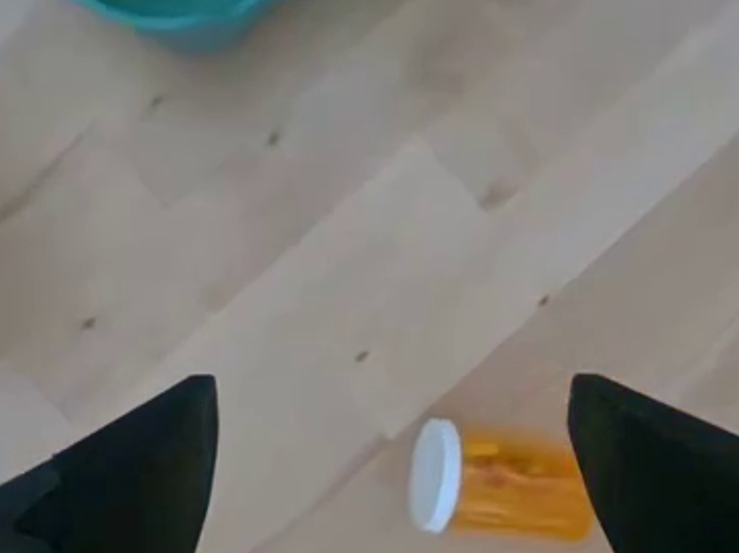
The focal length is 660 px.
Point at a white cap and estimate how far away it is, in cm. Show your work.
Pixel: (436, 460)
Edges: (435, 419), (435, 531)
Size in pixels = 531 − 419 = 112 px
Physical size ≈ 4.4 cm
Depth = focal length × physical size ÷ size in pixels = 660 × 4.4 ÷ 112 = 25.9 cm
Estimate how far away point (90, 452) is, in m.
0.078
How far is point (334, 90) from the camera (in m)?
0.282
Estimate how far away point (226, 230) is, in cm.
28.2
